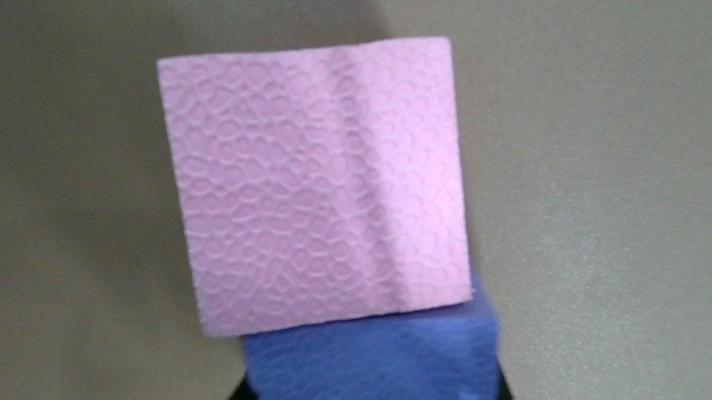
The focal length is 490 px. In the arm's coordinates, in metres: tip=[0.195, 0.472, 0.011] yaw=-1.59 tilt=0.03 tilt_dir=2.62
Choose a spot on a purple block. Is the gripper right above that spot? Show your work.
Purple block: pixel (370, 395)
Going straight down, the gripper lands at: (377, 372)
Error right in the picture ≈ 0.003 m
Error up in the picture ≈ 0.020 m, after correcting for the viewing angle (in raw pixels, the point is below the landing spot)
Picture right, in the arm's axes = (cos(yaw), sin(yaw)) = (cos(-1.59), sin(-1.59)) = (-0.019, -1.000)
Picture up, in the arm's axes = (-sin(yaw), cos(yaw)) = (1.000, -0.019)
Move = error right × picture right + error up × picture up = 0.003 × (-0.019, -1.000) + 0.020 × (1.000, -0.019) = (0.020, -0.003) m
Goal = tip + move = (0.195, 0.472) + (0.020, -0.003) = (0.215, 0.469) m
Length of the move = √(0.020² + (-0.003)²) = 0.02022 m
Lined up (within 0.02 m)? 0.02022 ≥ 0.02, so no
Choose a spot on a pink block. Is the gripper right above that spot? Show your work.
Pink block: pixel (318, 186)
Going straight down, the gripper lands at: (377, 372)
Error right in the picture ≈ -0.007 m
Error up in the picture ≈ 0.069 m
Picture right, in the arm's axes = (cos(yaw), sin(yaw)) = (cos(-1.59), sin(-1.59)) = (-0.019, -1.000)
Picture up, in the arm's axes = (-sin(yaw), cos(yaw)) = (1.000, -0.019)
Move = error right × picture right + error up × picture up = -0.007 × (-0.019, -1.000) + 0.069 × (1.000, -0.019) = (0.069, 0.006) m
Goal = tip + move = (0.195, 0.472) + (0.069, 0.006) = (0.264, 0.478) m
Length of the move = √(0.069² + 0.006²) = 0.069 m
Lined up (within 0.02 m)? 0.069 ≥ 0.02, so no
